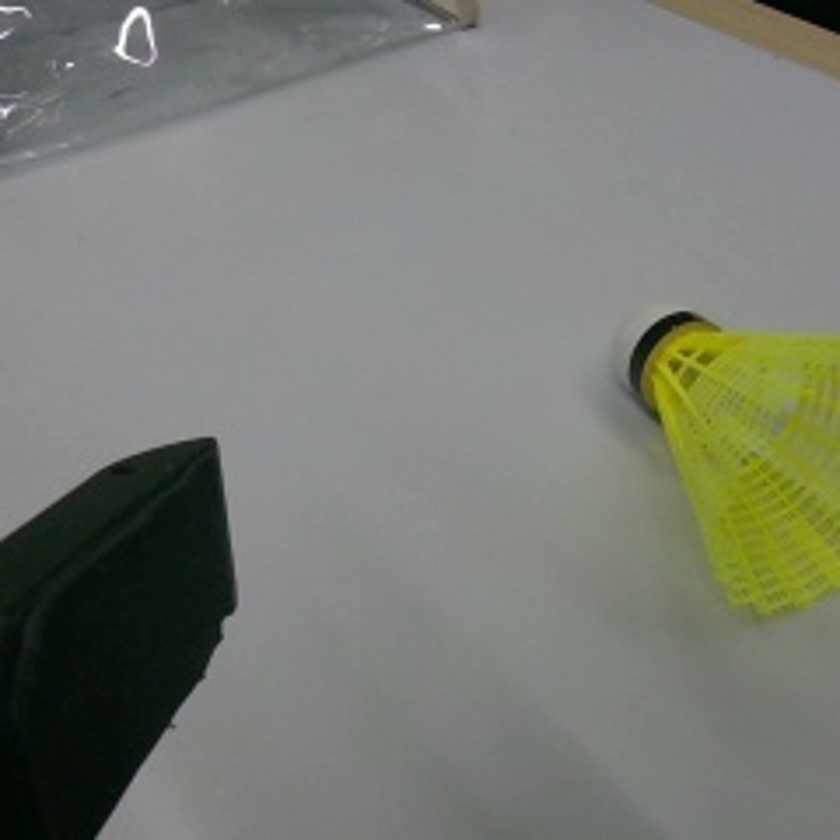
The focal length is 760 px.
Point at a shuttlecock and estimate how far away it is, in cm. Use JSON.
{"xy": [792, 456], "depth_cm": 18.9}
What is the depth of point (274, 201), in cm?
26.4
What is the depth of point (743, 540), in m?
0.176
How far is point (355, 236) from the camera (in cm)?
25.2
